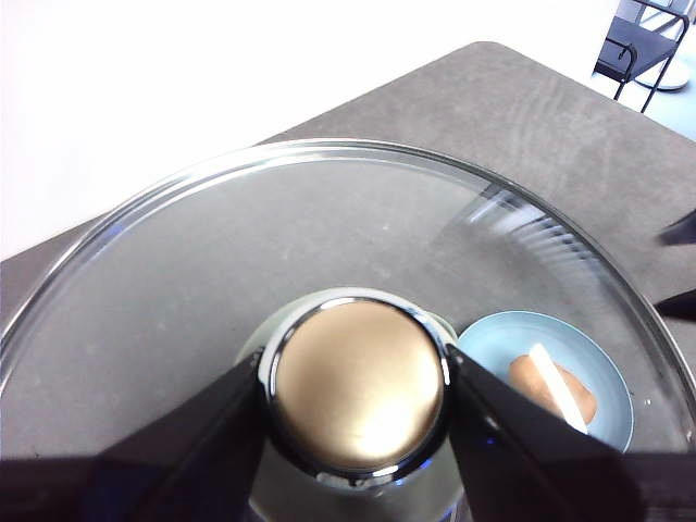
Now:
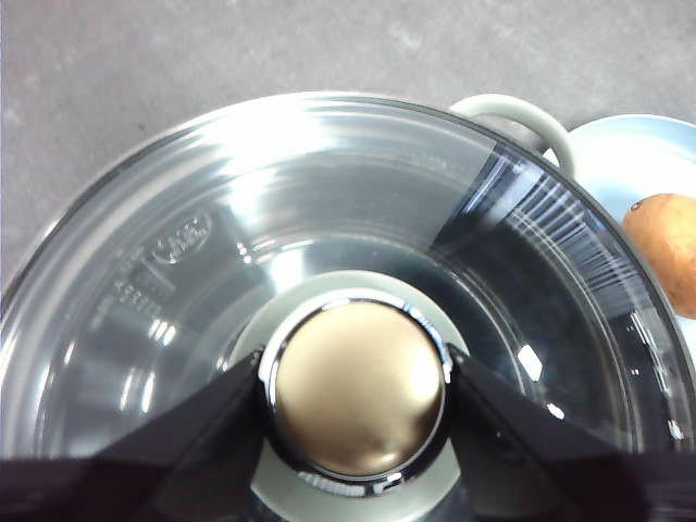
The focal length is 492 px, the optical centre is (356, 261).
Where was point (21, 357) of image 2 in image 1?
hidden
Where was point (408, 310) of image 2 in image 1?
moved
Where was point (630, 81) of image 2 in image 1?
[514, 290]
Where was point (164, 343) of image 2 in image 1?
hidden
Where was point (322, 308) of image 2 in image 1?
moved
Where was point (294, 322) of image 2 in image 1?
moved
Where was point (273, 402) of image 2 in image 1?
moved
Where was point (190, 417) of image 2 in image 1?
on the gripper
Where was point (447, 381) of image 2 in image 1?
moved
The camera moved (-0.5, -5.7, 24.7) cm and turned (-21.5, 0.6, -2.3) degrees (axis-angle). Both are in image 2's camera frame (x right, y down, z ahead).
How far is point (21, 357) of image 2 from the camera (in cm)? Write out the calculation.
In image 1: hidden, so can't triangulate
Estimated depth ≈ 16.9 cm
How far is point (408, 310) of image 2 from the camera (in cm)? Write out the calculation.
In image 1: it moved, so can't triangulate
Estimated depth ≈ 10.7 cm
